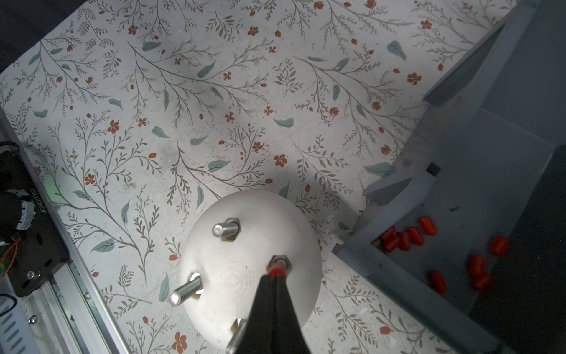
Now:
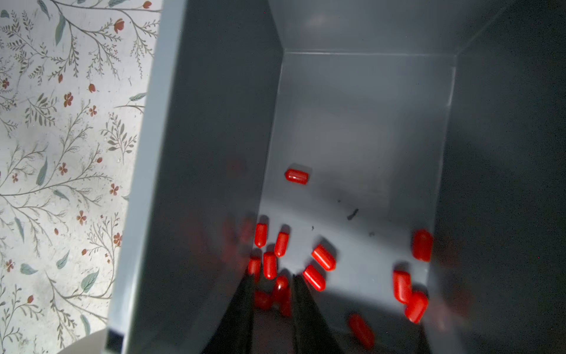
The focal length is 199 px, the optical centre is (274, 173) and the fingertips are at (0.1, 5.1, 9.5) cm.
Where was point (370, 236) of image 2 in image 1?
[461, 227]
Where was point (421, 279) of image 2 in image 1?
[491, 265]
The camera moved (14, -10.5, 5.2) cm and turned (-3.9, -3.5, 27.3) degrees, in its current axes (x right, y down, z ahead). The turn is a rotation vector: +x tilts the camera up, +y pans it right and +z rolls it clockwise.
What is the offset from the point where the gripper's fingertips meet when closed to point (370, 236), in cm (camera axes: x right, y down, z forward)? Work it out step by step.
Same point in image 1: (461, 227)
Lens distortion: small
Without the rotation = (461, 227) rotated by (3.9, 3.5, -27.3) degrees = (486, 116)
Disparity in y = 116 - 236 = -120 px
Pixels from centre = 116 - 173 = -57 px
Depth = (focal length * move down - pixels from centre * move ahead) / disparity = (199 * (-10.5) - (-57) * 5.2) / (-120) = (-2089.5 - (-296.4)) / (-120) = -1793.1 / (-120) = 14.9 cm
Right of the camera ≈ 7.2 cm
Down from the camera ≈ 4.4 cm
From the fingertips = (right, down, depth) - fingertips = (7.2, 4.4, 14.9) - (0.1, 5.1, 9.5) = (7.1, -0.7, 5.4) cm
If I closed now, would that point be between the fingertips? no
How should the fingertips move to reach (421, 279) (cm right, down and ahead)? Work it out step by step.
Same point in image 1: (491, 265)
Lens distortion: small
Without the rotation = (491, 265) rotated by (3.9, 3.5, -27.3) degrees = (533, 138)
Disparity in y = 138 - 279 = -141 px
Pixels from centre = 138 - 173 = -35 px
Depth = (focal length * move down - pixels from centre * move ahead) / disparity = (199 * (-10.5) - (-35) * 5.2) / (-141) = (-2089.5 - (-182)) / (-141) = -1907.5 / (-141) = 13.5 cm
Right of the camera ≈ 10.1 cm
Down from the camera ≈ 6.7 cm
From the fingertips = (right, down, depth) - fingertips = (10.1, 6.7, 13.5) - (0.1, 5.1, 9.5) = (10.0, 1.6, 4.0) cm
If I closed now, would that point be between the fingertips? no
